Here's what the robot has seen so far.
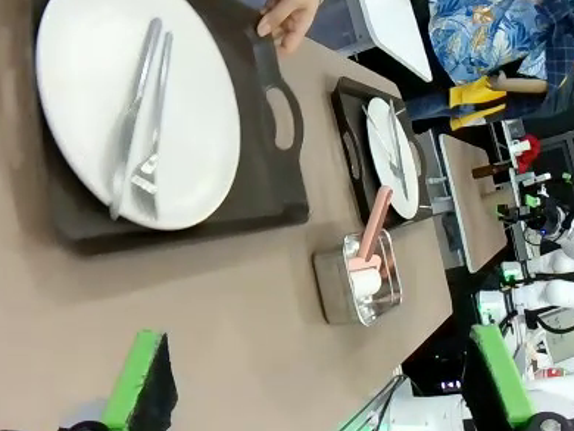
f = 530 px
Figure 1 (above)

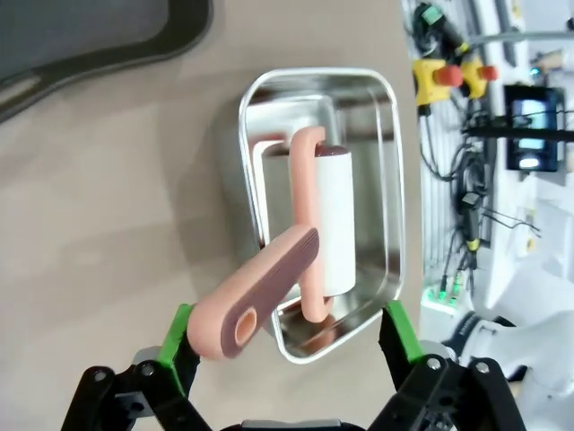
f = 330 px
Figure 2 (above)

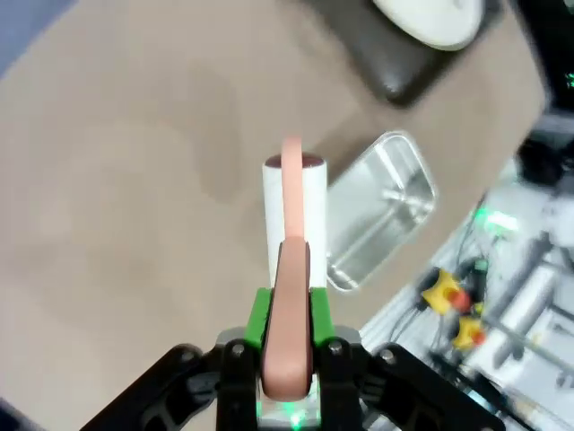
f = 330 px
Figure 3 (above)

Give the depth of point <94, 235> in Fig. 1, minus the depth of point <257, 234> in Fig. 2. 9.9 inches
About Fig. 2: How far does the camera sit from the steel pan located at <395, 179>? 9.3 inches
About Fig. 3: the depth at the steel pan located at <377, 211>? 17.4 inches
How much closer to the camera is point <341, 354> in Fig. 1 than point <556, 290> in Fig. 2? 30.5 inches
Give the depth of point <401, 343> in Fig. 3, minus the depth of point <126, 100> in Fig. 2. 22.5 inches
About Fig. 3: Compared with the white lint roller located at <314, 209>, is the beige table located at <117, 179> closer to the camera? no
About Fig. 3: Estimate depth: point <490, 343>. 33.8 inches
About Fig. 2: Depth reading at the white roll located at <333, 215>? 8.4 inches
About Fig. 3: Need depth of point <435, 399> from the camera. 3.3 inches
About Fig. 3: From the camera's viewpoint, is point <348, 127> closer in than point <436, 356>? yes
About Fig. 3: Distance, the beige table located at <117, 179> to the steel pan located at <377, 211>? 13.1 inches
